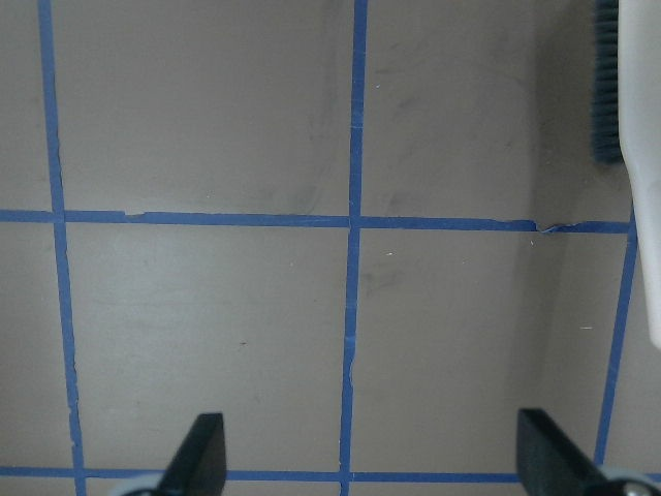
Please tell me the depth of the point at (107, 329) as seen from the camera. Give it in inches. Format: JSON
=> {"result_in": 16.3}
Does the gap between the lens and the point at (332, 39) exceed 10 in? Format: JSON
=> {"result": true}
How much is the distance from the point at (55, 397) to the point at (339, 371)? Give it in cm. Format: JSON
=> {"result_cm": 25.6}
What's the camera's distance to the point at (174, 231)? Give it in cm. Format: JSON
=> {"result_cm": 39.9}
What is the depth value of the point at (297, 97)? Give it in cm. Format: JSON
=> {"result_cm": 37.9}
